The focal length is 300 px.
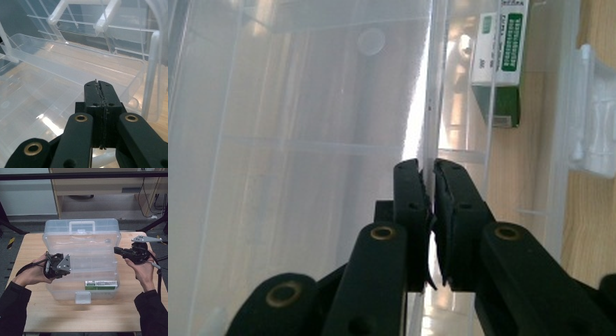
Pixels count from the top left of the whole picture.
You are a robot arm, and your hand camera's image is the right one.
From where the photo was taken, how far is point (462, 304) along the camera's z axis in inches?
10.04

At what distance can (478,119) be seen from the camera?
27.1cm

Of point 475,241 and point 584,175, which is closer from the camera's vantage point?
point 475,241

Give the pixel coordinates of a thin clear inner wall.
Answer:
(428, 105)

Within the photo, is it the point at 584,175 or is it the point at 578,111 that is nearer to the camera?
the point at 578,111

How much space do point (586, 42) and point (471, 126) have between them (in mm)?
116

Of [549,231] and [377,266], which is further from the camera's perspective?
[549,231]

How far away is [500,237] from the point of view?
70 mm

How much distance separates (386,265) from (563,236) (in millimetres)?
222

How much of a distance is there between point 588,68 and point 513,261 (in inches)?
5.59

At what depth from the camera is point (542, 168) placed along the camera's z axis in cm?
24.8

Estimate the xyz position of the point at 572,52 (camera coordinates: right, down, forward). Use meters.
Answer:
(0.097, -0.062, 0.161)

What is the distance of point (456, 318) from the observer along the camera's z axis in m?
0.256

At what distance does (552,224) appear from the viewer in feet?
0.787

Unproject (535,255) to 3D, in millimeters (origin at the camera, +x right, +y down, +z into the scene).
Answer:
(30, 19, 64)

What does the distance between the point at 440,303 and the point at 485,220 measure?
211 mm

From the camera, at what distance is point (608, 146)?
0.616 feet

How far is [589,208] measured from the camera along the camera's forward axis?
23.2cm
